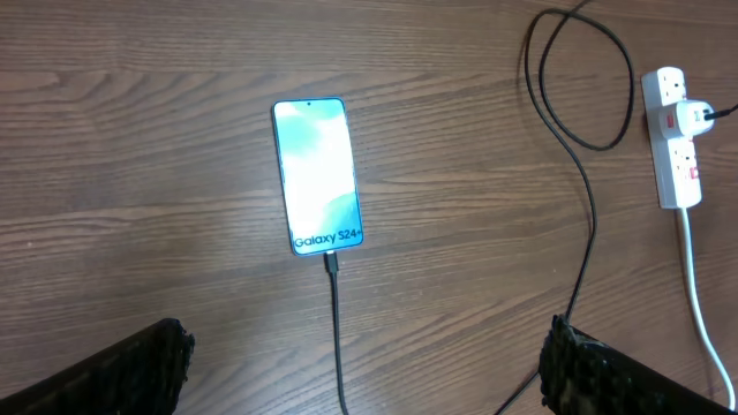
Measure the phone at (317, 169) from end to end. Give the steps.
True span ≈ 15.6 cm
Edge pixels: (307, 99), (329, 250)
Apparent span = √((329 - 307)² + (250 - 99)²) = 153 px
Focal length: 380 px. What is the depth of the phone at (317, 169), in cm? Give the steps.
Distance = focal length × true span / apparent span = 380 × 15.6 / 153 = 38.7 cm
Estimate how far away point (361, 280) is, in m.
0.40
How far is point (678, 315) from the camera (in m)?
0.56
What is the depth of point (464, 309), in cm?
44.4
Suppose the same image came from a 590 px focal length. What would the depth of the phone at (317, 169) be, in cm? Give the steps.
Distance = focal length × true span / apparent span = 590 × 15.6 / 153 = 60.2 cm
